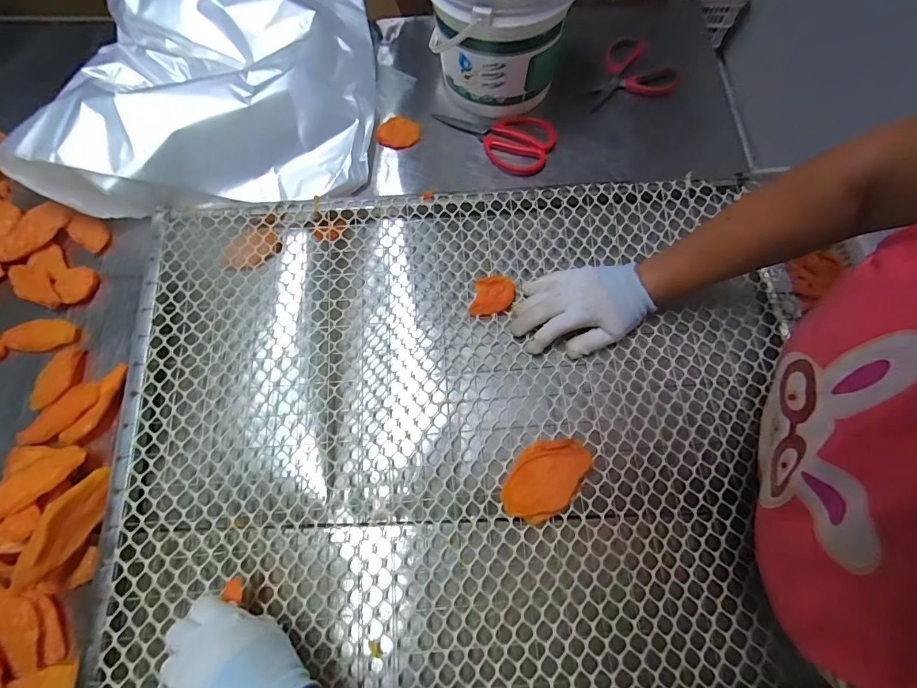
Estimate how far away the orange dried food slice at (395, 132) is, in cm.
57.9
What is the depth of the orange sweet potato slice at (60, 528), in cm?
40.5
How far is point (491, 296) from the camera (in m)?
0.495
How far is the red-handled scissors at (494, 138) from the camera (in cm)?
57.6
